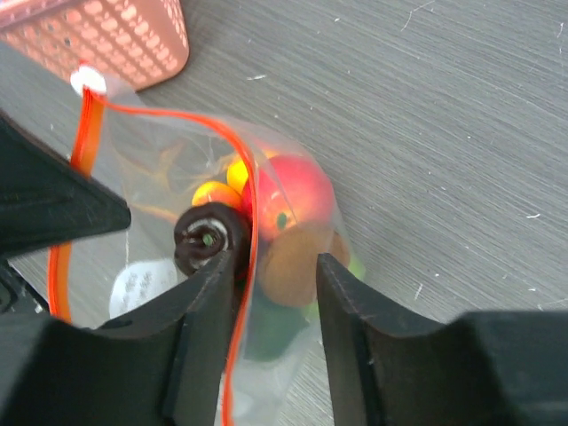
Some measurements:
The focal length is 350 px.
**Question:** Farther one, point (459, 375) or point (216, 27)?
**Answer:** point (216, 27)

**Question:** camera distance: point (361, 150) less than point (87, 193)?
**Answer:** no

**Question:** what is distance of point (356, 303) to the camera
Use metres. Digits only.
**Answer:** 0.088

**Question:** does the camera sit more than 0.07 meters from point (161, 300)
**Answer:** yes

